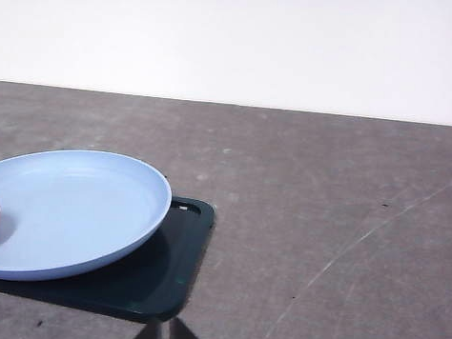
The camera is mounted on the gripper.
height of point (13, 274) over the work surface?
26 millimeters.

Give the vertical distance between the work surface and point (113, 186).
17 millimeters.

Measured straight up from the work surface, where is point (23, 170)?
22 millimeters.

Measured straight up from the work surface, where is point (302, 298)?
0 millimeters.

